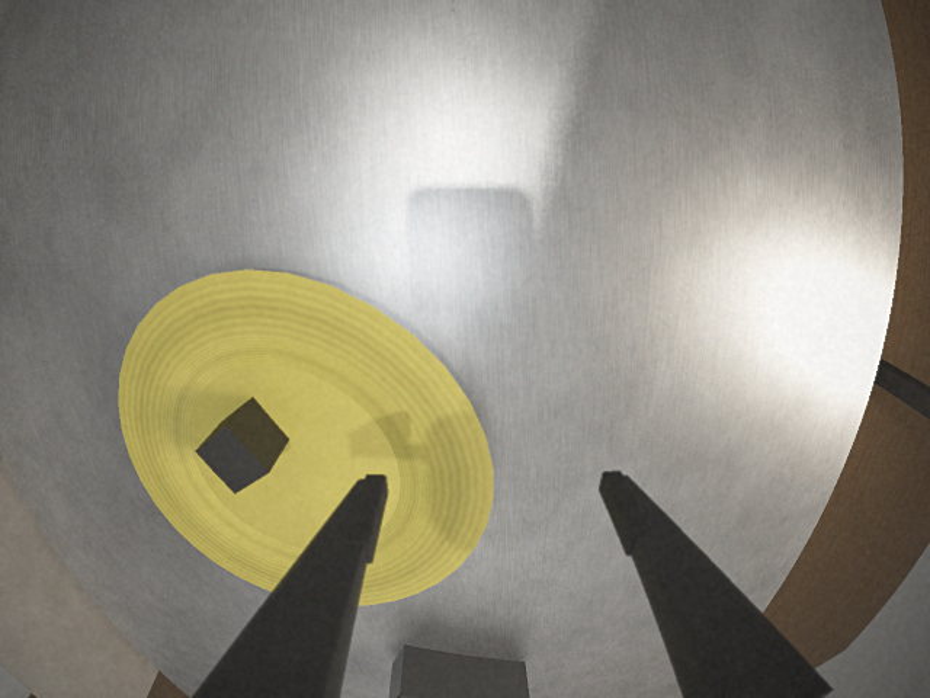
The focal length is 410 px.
Robot self-check: advance 2 centimetres in gripper direction; still short of the block @ (x=455, y=676)?
Yes
distance gripper fingertips→the plate @ (x=329, y=416)? A rough figure will do. Write numbers in words.
Nine centimetres
From the wrist camera view, how far is the cube @ (x=243, y=447) from the fingertips? A rough figure will do. Write numbers in words.
Eleven centimetres
offset fingertips→the spot at (x=224, y=618), gripper frame, all three axes
A rough figure will do. Write numbers in words.
Left by twenty-one centimetres, then down by twenty-two centimetres, then forward by seven centimetres
State the gripper-frame displacement from the fingertips to the spot at (x=167, y=282). A rough figure will do. Write numbers in words.
Left by fifteen centimetres, then up by five centimetres, then forward by six centimetres
Sideways and up-down adjustment to point the claw at the block @ (x=455, y=676)? A rough figure will do. Write numbers in words.
Left by two centimetres, then down by twenty-four centimetres
Robot, how far forward along the approach axis is the spot at (x=369, y=422) from your fingertips? A rough figure will do. Write numbers in words.
Six centimetres
